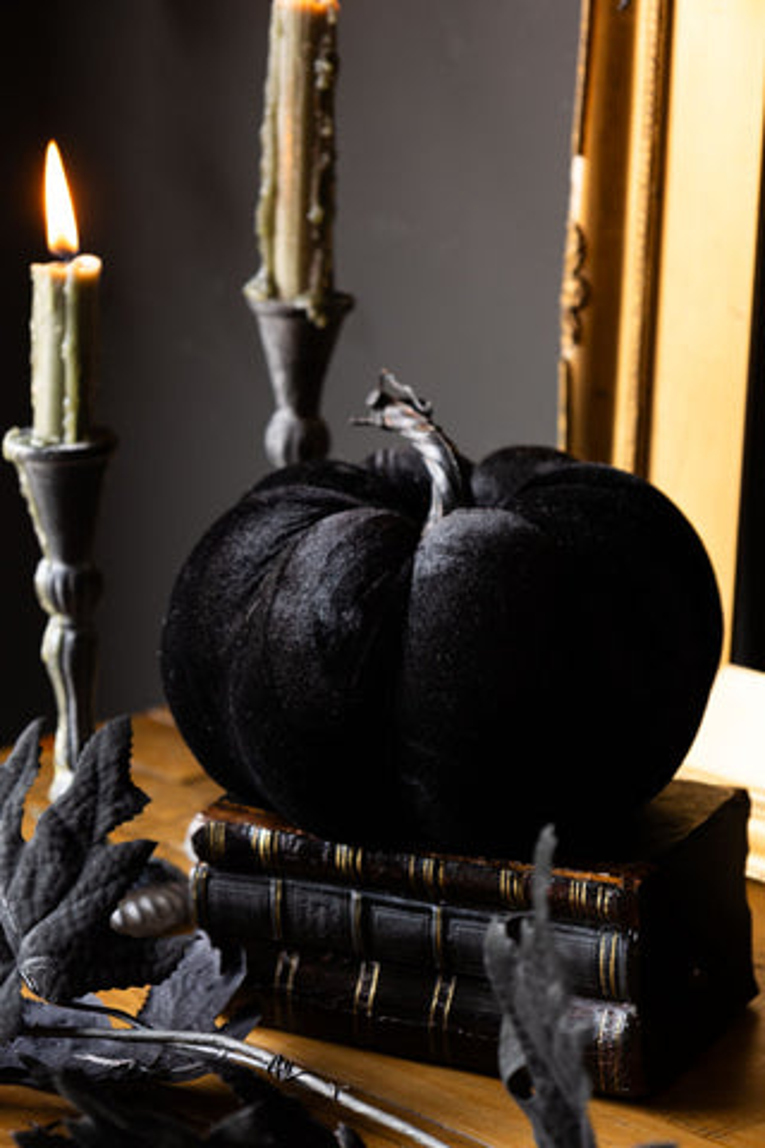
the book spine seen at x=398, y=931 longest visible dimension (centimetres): 17.0
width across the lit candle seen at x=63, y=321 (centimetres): 2.6
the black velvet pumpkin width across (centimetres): 20.4
